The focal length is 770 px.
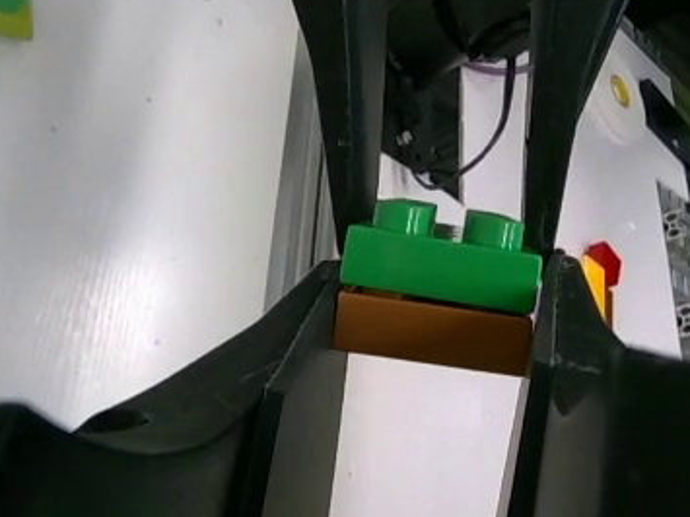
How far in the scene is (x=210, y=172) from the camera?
1.453 feet

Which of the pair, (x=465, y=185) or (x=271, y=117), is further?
(x=465, y=185)

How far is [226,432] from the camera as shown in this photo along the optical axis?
8.3 centimetres

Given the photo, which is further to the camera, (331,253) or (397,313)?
(331,253)

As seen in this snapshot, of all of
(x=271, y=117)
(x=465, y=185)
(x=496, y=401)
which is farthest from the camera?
(x=465, y=185)

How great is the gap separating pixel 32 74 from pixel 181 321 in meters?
0.142

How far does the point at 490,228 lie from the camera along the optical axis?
12.3 centimetres

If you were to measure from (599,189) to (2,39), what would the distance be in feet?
1.969

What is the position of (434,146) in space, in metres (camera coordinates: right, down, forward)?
(0.070, -0.087, 0.588)

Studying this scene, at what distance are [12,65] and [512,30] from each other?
0.988 feet

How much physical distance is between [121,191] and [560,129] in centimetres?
30.8

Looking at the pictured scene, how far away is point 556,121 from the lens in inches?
5.21

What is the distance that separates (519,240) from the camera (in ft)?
0.410

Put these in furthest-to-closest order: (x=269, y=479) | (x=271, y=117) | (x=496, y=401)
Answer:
(x=496, y=401) → (x=271, y=117) → (x=269, y=479)

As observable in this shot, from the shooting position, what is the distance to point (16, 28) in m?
0.374

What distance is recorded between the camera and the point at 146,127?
422 mm

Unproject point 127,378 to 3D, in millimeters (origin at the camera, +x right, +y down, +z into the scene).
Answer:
(-102, 56, 378)

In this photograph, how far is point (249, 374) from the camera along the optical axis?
9.7 centimetres

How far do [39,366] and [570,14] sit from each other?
298 mm

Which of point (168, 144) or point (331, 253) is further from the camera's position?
point (331, 253)

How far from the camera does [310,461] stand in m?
0.130

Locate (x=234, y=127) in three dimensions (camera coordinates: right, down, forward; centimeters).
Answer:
(-6.6, -8.0, 46.4)

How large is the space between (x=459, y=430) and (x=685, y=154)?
2.237 feet
